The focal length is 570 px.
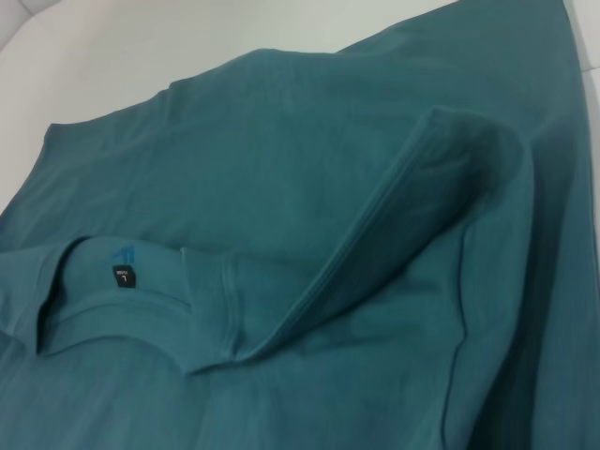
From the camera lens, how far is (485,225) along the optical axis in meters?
0.28

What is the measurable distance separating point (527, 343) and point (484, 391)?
0.090ft

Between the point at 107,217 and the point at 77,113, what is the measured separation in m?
0.24

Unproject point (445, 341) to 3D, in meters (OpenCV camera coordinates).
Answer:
(0.062, 0.050, 0.252)

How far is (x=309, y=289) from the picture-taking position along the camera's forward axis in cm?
28.8

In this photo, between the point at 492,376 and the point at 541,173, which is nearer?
the point at 492,376

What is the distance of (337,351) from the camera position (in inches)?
10.77

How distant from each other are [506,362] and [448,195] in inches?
3.36

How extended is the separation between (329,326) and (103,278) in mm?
202

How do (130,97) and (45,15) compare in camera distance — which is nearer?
(130,97)

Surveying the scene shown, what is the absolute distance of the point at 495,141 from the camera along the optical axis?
0.28 metres

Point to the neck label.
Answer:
[124, 278]

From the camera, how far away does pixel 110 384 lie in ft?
1.11

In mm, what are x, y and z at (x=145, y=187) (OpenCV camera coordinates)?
(-132, -34, 471)

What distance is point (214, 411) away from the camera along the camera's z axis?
28.7 cm

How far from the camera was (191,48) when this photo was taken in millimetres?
624

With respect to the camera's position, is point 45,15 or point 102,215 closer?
point 102,215

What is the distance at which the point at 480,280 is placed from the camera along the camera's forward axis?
264 millimetres

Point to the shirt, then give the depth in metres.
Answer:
[280, 169], 0.393 metres
